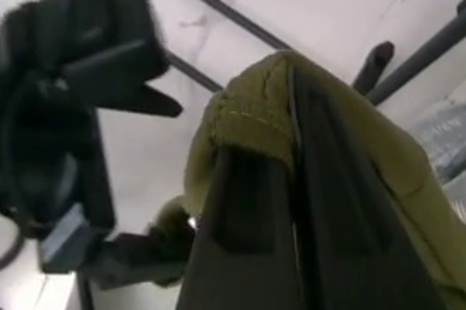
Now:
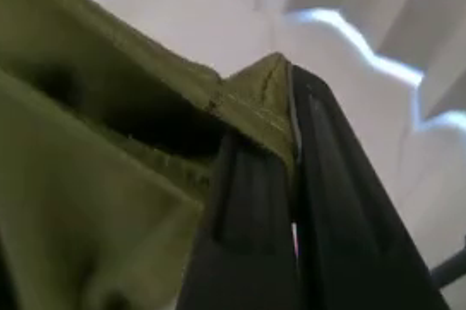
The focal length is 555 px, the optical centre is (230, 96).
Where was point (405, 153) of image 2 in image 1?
out of view
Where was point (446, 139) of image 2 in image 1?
out of view
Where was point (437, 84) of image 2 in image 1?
out of view
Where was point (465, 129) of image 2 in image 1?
out of view
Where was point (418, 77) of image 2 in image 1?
out of view
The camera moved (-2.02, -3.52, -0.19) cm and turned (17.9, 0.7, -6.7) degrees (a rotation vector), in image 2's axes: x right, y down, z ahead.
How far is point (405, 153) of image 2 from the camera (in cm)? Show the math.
Match in image 1: out of view, so can't triangulate
Depth ≈ 122.8 cm
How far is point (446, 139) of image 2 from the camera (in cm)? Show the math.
Match in image 1: out of view, so can't triangulate
Depth ≈ 127.7 cm
